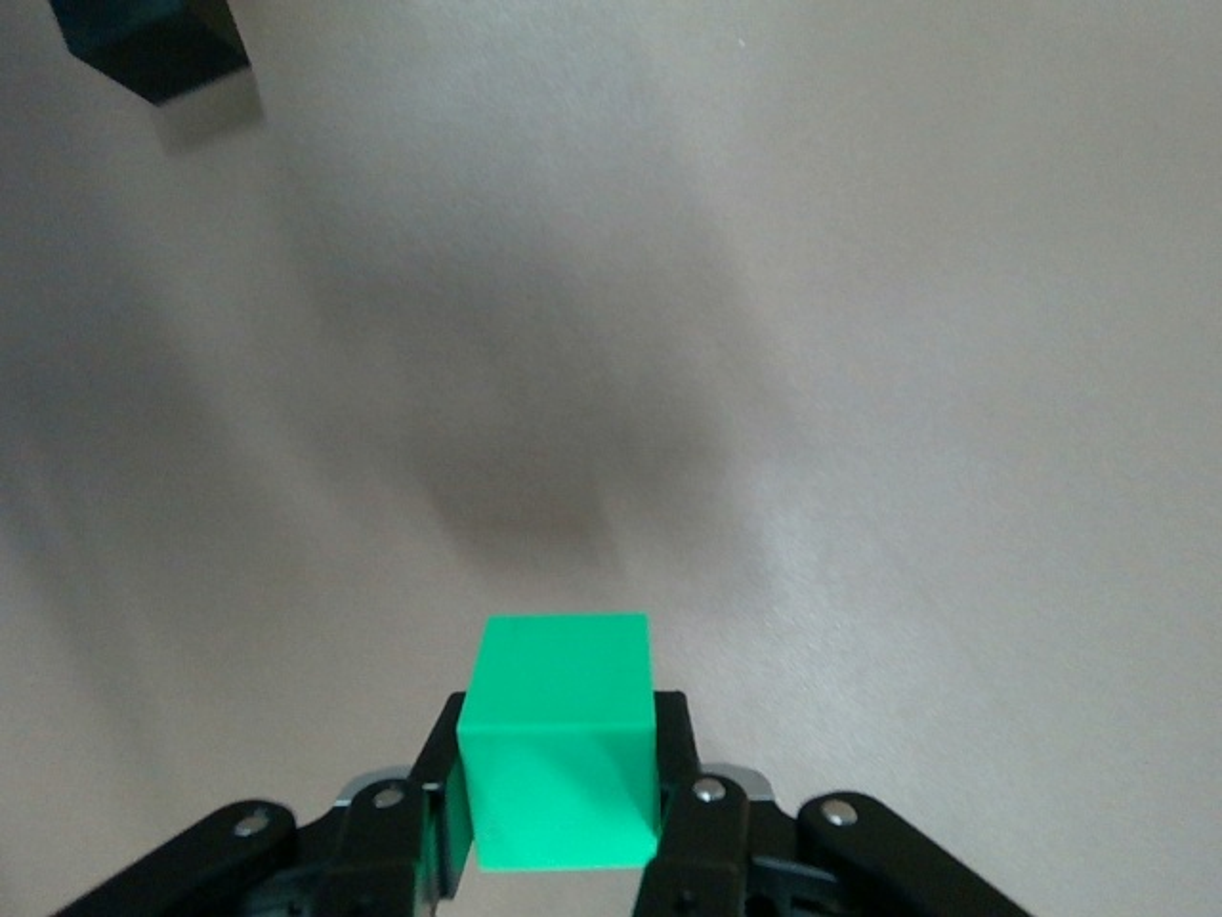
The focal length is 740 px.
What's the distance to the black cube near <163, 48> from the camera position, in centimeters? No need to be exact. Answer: In camera coordinates, the black cube near <163, 48> has a depth of 22 cm.
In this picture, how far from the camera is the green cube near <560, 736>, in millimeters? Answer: The range from the camera to the green cube near <560, 736> is 125 mm.
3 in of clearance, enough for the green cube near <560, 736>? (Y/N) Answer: Y
